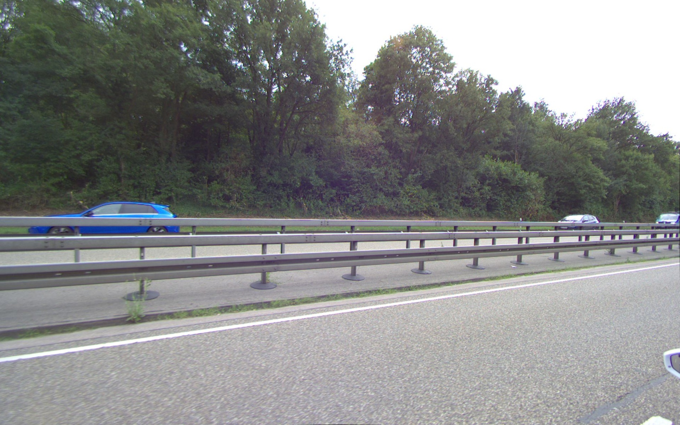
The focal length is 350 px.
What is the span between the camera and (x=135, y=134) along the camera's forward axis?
23.1 m

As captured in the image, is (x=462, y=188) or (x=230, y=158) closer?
(x=230, y=158)

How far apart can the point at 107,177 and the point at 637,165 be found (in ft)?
210

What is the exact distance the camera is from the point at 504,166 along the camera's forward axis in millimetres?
37849

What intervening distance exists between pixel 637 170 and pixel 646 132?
7.42 metres

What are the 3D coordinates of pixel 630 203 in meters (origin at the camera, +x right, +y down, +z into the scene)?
(47.43, -1.80, 57.41)

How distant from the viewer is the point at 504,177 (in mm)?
37790

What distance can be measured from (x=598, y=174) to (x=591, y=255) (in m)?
38.4

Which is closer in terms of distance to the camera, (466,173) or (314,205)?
(314,205)

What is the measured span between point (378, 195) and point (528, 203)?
2078cm

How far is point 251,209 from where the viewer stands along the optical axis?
24.2 m

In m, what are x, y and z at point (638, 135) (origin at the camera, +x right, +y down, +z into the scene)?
(44.99, -11.60, 52.99)

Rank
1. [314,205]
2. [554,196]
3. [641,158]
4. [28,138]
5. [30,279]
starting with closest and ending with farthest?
[30,279], [28,138], [314,205], [554,196], [641,158]

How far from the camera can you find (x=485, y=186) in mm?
37838

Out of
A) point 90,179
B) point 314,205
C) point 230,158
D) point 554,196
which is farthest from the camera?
point 554,196

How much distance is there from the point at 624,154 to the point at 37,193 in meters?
67.1

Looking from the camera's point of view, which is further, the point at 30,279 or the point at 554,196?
the point at 554,196

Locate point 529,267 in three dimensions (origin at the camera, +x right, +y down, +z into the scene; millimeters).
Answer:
(5170, 1387, 9647)

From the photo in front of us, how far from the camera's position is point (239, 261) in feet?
19.8

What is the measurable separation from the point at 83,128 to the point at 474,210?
3374 cm

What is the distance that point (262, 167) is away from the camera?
2592 centimetres

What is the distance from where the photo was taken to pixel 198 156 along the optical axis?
2591 cm

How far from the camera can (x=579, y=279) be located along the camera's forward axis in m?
8.20
